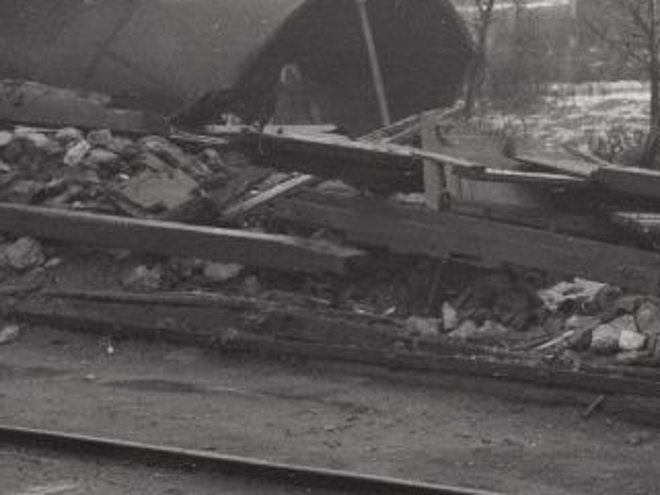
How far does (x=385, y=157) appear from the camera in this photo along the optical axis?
1108 centimetres

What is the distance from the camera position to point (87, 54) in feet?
49.0

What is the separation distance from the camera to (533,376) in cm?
936

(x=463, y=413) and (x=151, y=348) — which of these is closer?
(x=463, y=413)

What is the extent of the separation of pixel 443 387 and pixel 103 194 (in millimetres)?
3809

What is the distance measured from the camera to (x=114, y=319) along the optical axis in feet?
37.2

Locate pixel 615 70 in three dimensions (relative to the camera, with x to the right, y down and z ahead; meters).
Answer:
(4.91, -3.04, 29.07)

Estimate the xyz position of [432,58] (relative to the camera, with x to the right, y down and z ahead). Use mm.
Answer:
(1037, -1917, 17256)

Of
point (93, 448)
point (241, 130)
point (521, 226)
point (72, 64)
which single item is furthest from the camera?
point (72, 64)

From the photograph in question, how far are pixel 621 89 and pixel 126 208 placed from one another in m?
16.4

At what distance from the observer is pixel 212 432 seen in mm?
8939

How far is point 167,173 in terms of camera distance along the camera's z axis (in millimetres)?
12792

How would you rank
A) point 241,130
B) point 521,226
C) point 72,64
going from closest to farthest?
point 521,226 < point 241,130 < point 72,64

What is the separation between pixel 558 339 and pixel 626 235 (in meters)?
0.84

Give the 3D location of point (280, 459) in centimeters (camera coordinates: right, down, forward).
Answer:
(-23, 102, 835)

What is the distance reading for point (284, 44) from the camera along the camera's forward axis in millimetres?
15206

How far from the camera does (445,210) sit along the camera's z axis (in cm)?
1061

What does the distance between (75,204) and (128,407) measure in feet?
10.8

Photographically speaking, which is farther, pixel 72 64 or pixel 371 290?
pixel 72 64

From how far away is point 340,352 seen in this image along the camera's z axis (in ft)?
33.7

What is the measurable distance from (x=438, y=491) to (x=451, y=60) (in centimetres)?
1025

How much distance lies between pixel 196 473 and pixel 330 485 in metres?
0.74

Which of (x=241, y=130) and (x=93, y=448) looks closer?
(x=93, y=448)
